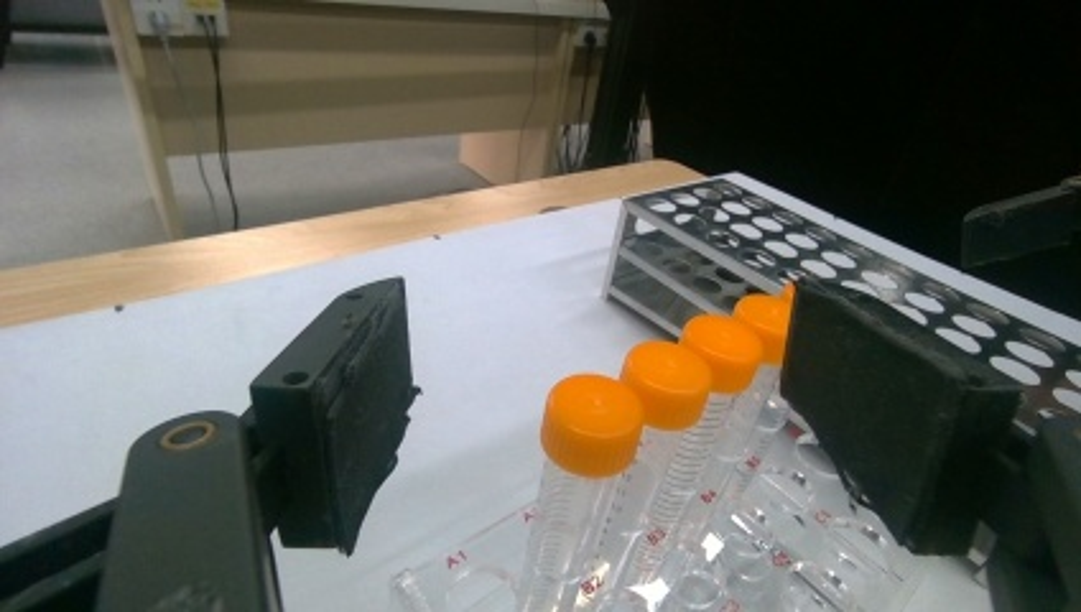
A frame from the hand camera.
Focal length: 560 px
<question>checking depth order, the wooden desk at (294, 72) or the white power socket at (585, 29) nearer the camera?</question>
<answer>Closer: the wooden desk</answer>
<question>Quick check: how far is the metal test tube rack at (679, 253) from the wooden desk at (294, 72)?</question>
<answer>It comes to 136.0 cm.</answer>
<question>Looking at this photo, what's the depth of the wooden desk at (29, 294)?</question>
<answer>Depth: 33.1 cm.</answer>
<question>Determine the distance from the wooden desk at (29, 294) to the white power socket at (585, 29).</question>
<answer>Straight line: 170.6 cm.</answer>
